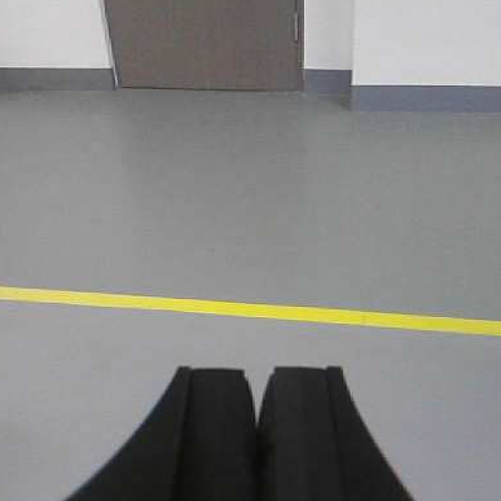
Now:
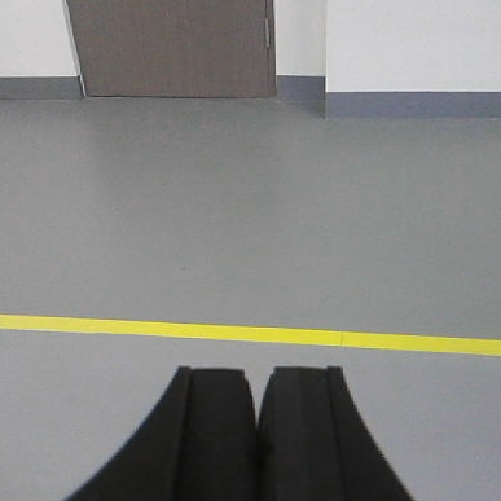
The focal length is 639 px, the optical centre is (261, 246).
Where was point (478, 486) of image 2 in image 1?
[489, 455]
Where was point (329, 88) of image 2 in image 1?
[356, 81]
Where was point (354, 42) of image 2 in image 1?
[381, 36]
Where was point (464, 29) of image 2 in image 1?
[490, 24]
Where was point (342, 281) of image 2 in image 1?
[363, 265]
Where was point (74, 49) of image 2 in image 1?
[108, 43]
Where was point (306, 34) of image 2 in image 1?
[334, 28]
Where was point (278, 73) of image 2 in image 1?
[306, 66]
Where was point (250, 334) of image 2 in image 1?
[273, 312]
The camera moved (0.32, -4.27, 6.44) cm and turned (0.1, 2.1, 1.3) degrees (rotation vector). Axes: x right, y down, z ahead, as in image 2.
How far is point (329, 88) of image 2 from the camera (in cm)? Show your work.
Same point in image 1: (356, 81)
Lens distortion: small
Without the rotation = (356, 81) rotated by (-0.1, -2.1, -1.3) degrees = (328, 81)
Disparity in y = 81 - 88 = -7 px, too small to triangulate
Estimated depth ≈ 265.9 cm
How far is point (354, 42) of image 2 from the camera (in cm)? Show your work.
Same point in image 1: (381, 36)
Lens distortion: small
Without the rotation = (381, 36) rotated by (-0.1, -2.1, -1.3) degrees = (352, 36)
Disparity in y = 36 - 42 = -6 px, too small to triangulate
Estimated depth ≈ 255.3 cm
